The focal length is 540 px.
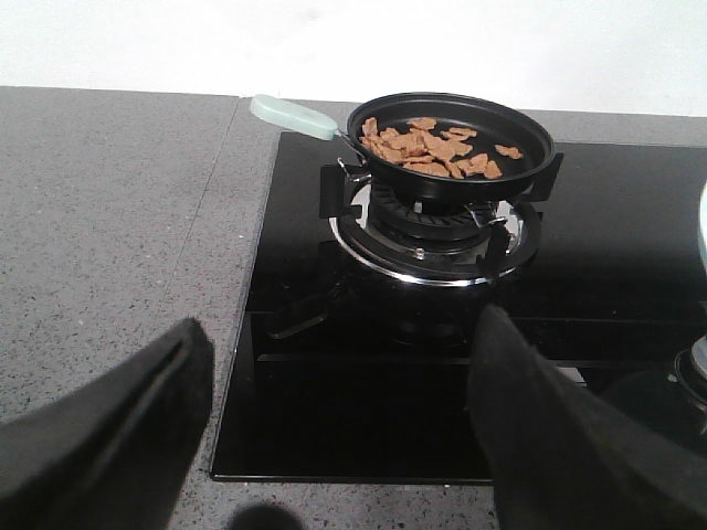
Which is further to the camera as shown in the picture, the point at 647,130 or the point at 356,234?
the point at 647,130

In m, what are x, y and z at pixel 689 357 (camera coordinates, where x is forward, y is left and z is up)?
(0.359, -0.221, -0.077)

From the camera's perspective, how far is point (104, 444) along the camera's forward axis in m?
0.073

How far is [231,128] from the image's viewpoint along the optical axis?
628 mm

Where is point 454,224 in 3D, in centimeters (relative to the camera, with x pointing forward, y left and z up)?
(42.5, -7.9, 1.2)

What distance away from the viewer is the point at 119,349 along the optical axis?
0.360m

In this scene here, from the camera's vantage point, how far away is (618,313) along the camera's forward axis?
0.406 meters

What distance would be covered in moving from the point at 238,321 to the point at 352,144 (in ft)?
0.517

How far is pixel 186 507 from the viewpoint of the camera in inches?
10.98

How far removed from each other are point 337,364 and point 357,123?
8.24 inches

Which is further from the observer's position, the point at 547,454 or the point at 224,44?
the point at 224,44

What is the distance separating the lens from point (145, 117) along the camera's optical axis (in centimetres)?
63.7

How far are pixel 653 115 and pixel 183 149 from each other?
0.596m

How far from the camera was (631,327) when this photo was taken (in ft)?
1.295

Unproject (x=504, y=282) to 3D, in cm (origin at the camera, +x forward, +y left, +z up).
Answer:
(42.6, -11.8, -3.3)

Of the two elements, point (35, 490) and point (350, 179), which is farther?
point (350, 179)

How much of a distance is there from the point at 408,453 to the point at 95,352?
210 mm

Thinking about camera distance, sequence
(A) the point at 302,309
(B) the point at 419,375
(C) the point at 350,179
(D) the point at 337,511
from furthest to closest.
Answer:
(C) the point at 350,179
(A) the point at 302,309
(B) the point at 419,375
(D) the point at 337,511

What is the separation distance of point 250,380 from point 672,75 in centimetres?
66.4

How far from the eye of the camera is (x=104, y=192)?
50.6cm

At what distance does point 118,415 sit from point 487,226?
13.57 inches

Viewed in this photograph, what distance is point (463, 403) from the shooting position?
0.333m

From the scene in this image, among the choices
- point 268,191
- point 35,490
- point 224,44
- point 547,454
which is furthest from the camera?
point 224,44
